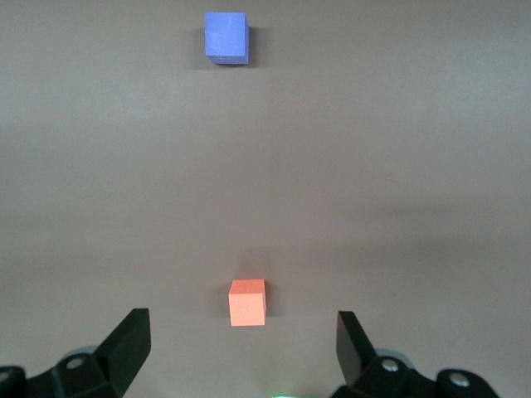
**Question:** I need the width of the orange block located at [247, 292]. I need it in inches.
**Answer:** 2.5

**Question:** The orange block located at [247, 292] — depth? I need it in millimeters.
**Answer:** 574

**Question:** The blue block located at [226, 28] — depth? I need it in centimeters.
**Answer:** 47.5

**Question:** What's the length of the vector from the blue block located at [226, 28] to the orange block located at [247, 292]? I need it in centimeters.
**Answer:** 43.3

